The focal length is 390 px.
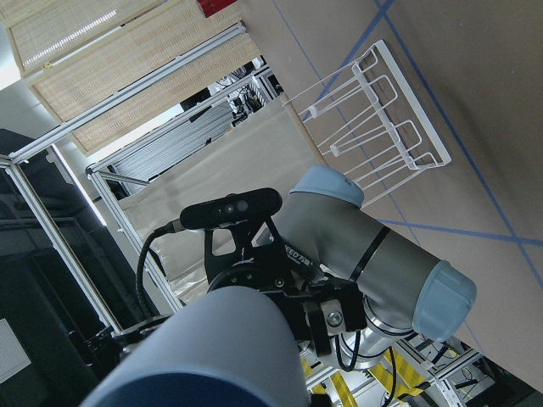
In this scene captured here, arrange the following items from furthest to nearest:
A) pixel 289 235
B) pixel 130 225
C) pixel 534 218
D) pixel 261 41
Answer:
pixel 130 225 → pixel 261 41 → pixel 534 218 → pixel 289 235

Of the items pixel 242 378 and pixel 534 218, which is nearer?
pixel 242 378

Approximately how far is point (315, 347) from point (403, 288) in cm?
21.1

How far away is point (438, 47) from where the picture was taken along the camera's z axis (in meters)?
0.510

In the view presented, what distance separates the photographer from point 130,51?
1.716 metres

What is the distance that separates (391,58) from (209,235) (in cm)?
44.4

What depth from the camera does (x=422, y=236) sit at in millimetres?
948

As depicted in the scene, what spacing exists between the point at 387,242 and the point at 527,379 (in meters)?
0.700

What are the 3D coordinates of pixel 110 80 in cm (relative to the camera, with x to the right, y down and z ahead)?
(-71.3, -54.1, 173.2)

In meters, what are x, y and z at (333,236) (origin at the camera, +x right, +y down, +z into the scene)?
(0.068, 0.038, 0.434)

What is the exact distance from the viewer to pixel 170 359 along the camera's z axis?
0.394 ft

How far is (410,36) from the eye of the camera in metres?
0.549

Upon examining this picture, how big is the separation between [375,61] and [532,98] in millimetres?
306

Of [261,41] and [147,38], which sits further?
[147,38]

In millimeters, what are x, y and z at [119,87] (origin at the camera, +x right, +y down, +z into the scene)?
(-682, -512, 1749)

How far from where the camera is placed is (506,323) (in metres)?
0.792

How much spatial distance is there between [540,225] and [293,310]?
460mm

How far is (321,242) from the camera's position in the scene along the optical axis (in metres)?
0.438

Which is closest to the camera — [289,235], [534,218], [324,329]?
[324,329]

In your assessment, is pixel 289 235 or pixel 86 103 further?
pixel 86 103

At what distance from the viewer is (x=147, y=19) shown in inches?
66.73

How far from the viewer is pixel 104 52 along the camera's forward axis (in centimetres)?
169.6

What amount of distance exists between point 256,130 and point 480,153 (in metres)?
1.414
